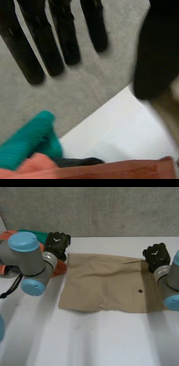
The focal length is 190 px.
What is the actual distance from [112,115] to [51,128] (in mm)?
183

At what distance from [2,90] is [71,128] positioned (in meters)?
0.210

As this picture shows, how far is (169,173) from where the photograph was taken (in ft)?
0.511

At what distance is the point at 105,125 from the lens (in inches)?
16.52

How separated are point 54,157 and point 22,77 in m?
0.267

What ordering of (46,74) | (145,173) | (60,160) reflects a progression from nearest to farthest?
(145,173) → (60,160) → (46,74)

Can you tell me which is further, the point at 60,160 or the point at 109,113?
the point at 109,113

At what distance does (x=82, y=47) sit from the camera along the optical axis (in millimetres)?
535

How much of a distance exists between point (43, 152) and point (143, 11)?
20.97 inches

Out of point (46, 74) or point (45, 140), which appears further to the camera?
point (46, 74)

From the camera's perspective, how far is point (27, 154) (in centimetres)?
26.0

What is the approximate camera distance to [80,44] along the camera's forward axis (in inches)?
21.01

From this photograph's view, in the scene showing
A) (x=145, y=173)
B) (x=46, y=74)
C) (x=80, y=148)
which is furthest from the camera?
(x=46, y=74)

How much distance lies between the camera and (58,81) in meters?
0.515

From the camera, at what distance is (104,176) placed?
154 mm

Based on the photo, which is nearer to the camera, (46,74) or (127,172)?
(127,172)

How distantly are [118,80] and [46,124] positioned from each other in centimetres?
33.1

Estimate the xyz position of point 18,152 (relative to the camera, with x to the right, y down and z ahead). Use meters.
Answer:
(-0.096, 0.085, 0.249)

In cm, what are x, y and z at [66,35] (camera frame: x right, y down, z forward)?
(-2.0, -4.7, 16.1)

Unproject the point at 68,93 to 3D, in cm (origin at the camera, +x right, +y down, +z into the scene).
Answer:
(-6.1, 1.3, 52.5)

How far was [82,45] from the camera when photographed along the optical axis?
0.535 m

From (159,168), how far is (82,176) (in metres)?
0.065

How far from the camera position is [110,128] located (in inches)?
15.37
